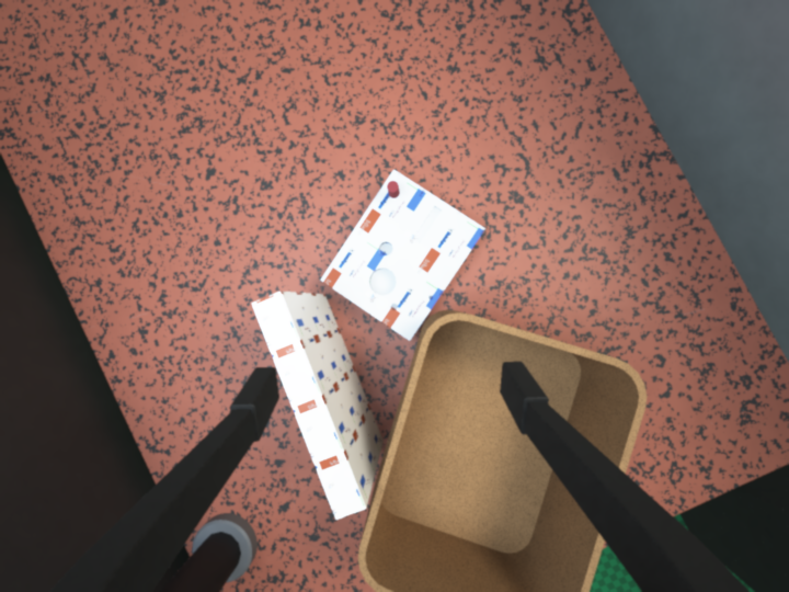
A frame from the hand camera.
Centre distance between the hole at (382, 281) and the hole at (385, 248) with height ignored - 4.5 centimetres
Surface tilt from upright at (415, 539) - 0°
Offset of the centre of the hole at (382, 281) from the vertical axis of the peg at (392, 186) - 12.1 centimetres
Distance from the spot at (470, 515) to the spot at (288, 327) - 38.0 centimetres
